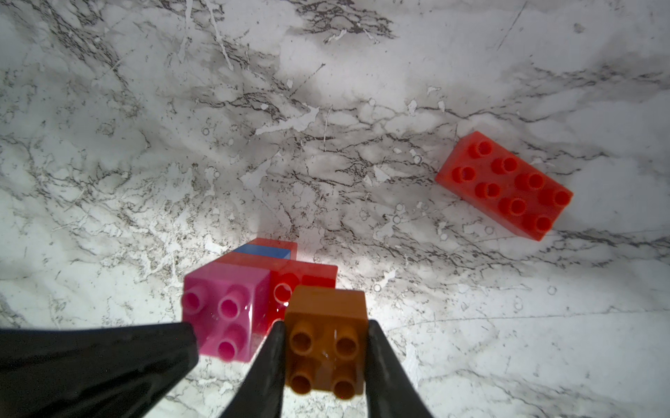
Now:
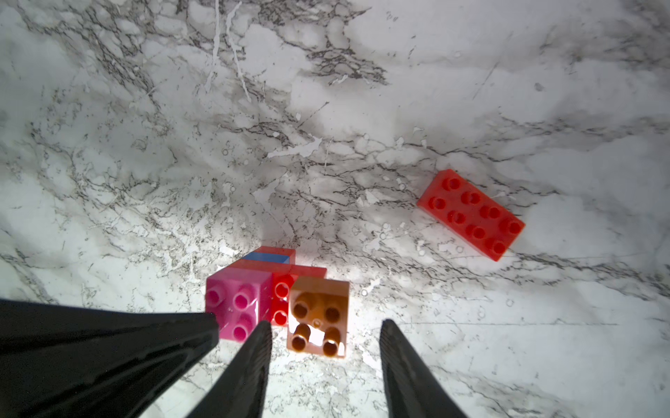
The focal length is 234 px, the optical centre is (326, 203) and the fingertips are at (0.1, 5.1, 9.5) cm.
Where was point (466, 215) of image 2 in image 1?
[500, 186]
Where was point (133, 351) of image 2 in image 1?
[60, 389]
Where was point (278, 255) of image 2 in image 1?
[273, 248]
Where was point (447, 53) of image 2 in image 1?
out of view
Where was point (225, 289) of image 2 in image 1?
[207, 291]
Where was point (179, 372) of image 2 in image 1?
[145, 405]
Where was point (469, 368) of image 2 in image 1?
[506, 370]
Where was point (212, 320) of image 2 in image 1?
[188, 334]
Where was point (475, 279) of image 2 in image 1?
[509, 264]
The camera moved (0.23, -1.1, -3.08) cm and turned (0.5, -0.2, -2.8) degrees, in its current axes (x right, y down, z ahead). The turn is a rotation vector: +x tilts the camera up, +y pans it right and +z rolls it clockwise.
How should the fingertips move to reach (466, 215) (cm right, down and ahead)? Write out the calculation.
Match in image 1: (500, 186)
Lens distortion: small
Corrected for the turn = (500, 186) rotated by (-0.5, 0.2, 2.8) degrees = (502, 197)
Disparity in x = 502 − 466 = 36 px
Pixels from centre = 502 − 326 = 176 px
Depth = (focal length × move right − pixels from centre × move ahead) ÷ disparity = (234 × 0.23 − 176 × (-3.08)) ÷ 36 = (53.82 − (-542.08)) ÷ 36 = 595.9 ÷ 36 = 16.6 cm
Right of the camera = (x − centre x) × depth ÷ focal length = (466 − 326) × 16.6 ÷ 234 = 9.9 cm
Down from the camera = (y − centre y) × depth ÷ focal length = (215 − 203) × 16.6 ÷ 234 = 0.9 cm
From the fingertips = (right, down, depth) − fingertips = (9.9, 0.9, 16.6) − (0.1, 5.1, 9.5) = (9.8, -4.2, 7.1) cm
Between the fingers? no
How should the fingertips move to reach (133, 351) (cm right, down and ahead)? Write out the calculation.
Match in image 1: (60, 389)
Lens distortion: small
Corrected for the turn = (60, 389) rotated by (-0.5, 0.2, 2.8) degrees = (51, 378)
Disparity in x = 51 − 133 = -82 px
Pixels from centre = 51 − 326 = -275 px
Depth = (focal length × move right − pixels from centre × move ahead) ÷ disparity = (234 × 0.23 − (-275) × (-3.08)) ÷ (-82) = (53.82 − 847) ÷ (-82) = -793.18 ÷ (-82) = 9.7 cm
Right of the camera ≈ -8.0 cm
Down from the camera ≈ 5.8 cm
From the fingertips = (right, down, depth) − fingertips = (-8.0, 5.8, 9.7) − (0.1, 5.1, 9.5) = (-8.1, 0.7, 0.2) cm
Between the fingers? no
